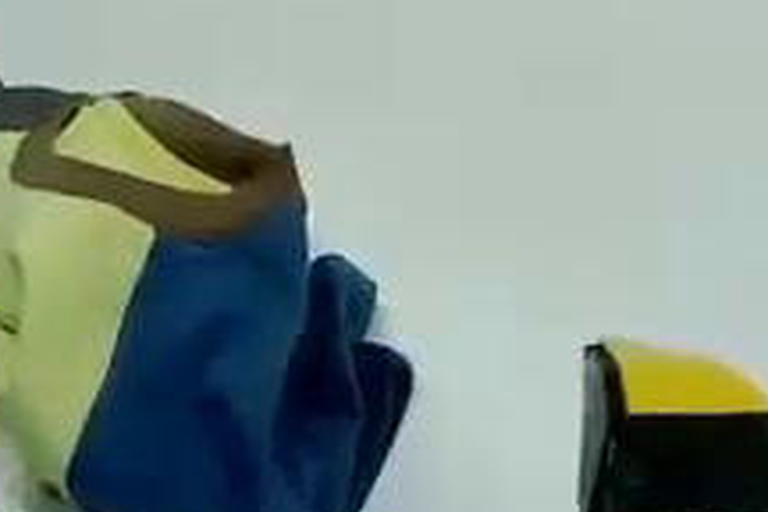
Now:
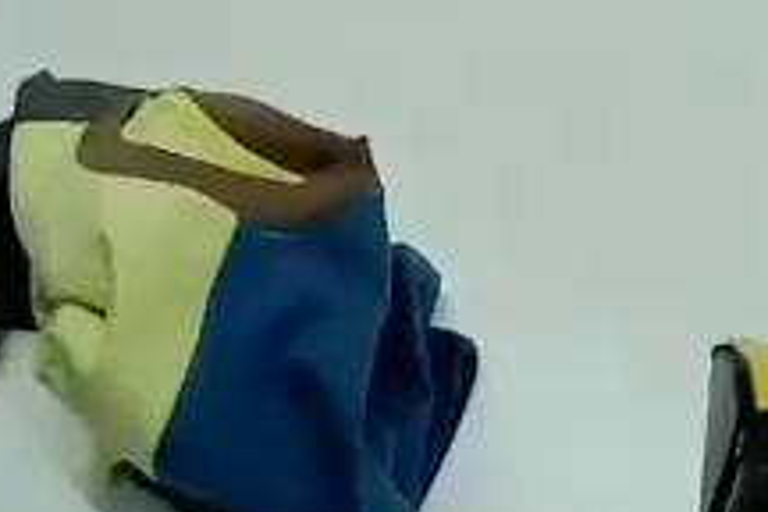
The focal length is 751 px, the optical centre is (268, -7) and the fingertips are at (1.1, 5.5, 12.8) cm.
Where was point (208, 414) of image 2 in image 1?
[122, 433]
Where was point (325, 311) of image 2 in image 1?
[241, 327]
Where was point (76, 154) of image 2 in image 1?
[10, 167]
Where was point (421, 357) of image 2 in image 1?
[348, 374]
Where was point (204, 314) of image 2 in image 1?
[119, 332]
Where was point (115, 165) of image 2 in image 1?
[41, 179]
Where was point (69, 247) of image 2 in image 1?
out of view
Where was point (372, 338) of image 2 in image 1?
[284, 356]
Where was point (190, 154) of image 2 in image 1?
[113, 166]
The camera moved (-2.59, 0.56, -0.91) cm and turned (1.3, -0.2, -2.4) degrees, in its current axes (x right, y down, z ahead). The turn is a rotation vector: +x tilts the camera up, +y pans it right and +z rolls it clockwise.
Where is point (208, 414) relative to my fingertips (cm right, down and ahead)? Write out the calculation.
Same point in image 1: (122, 433)
Lens distortion: too large to triangulate
Depth by eye ~ 17.0 cm
Right of the camera ~ -1.5 cm
Down from the camera ~ 10.8 cm
From the fingertips = (right, down, depth) - fingertips = (-1.5, 10.8, 17.0) - (1.1, 5.5, 12.8) = (-2.6, 5.3, 4.2) cm
Would the fingertips close on that exact spot? no
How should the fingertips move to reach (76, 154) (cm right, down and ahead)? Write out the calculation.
Same point in image 1: (10, 167)
Lens distortion: too large to triangulate
Depth by eye ~ 27.3 cm
Right of the camera ~ -7.3 cm
Down from the camera ~ 6.1 cm
From the fingertips = (right, down, depth) - fingertips = (-7.3, 6.1, 27.3) - (1.1, 5.5, 12.8) = (-8.4, 0.6, 14.5) cm
Would the fingertips close on that exact spot? no
